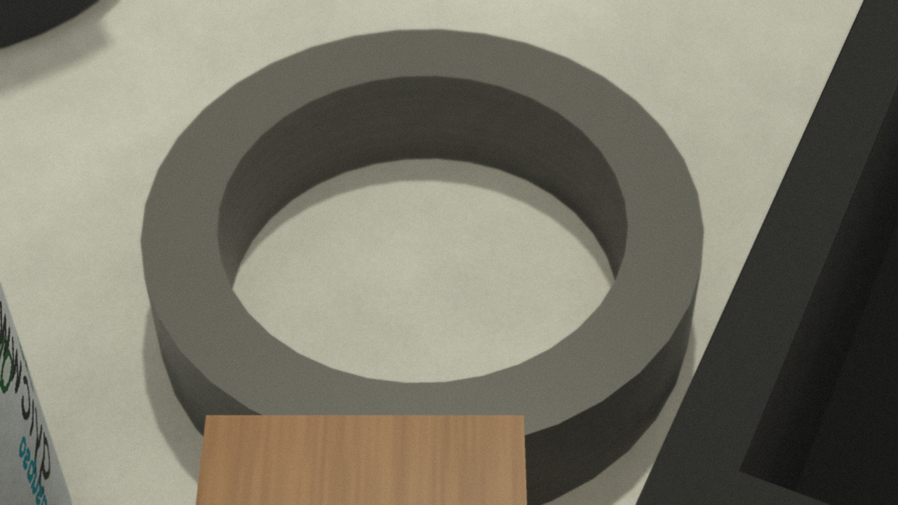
Please tell me the depth of the spot at pixel (570, 184) as seen from the camera. In millimeters, please. Digits only.
Answer: 337
How much distance lies between the spot at pixel (245, 378) and the spot at pixel (861, 213), point to point in millimeters? Digits only.
Answer: 118
I'd like the distance from the camera to the spot at pixel (237, 349). In millimeters, please. Digits only.
Answer: 289
What is the Euclidean distance between the spot at pixel (865, 262) and the spot at pixel (570, 184) in millimeters? Digits only.
Answer: 87
In terms of distance to the camera, which is greater: the spot at pixel (865, 262) or the spot at pixel (868, 126)?
Answer: spot at pixel (865, 262)
